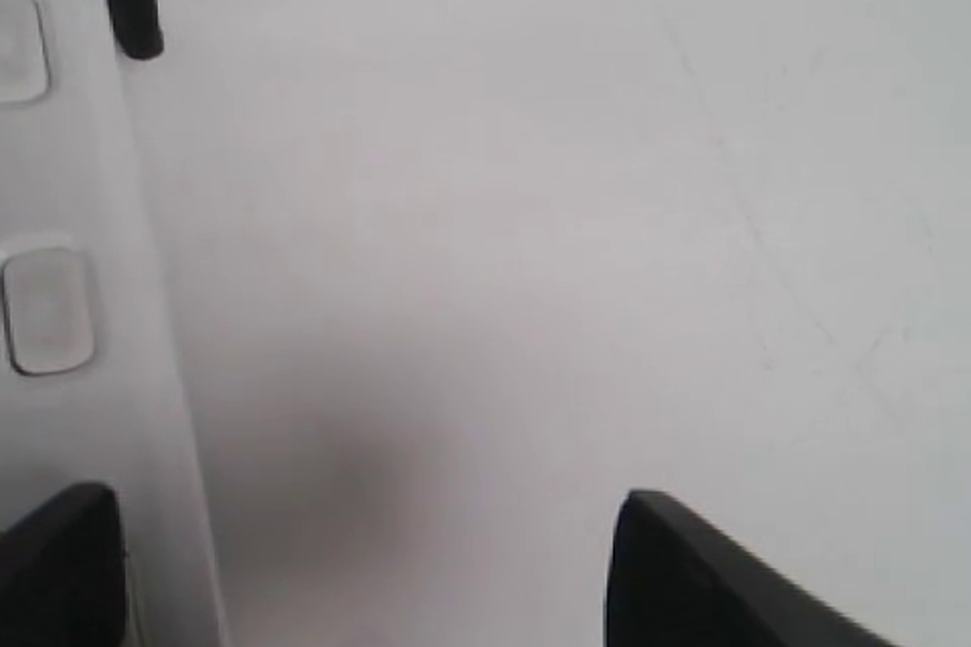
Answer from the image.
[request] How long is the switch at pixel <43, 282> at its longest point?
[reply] roughly 17 mm
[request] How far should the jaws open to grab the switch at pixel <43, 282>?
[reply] roughly 11 mm
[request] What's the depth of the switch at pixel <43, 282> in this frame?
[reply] roughly 137 mm
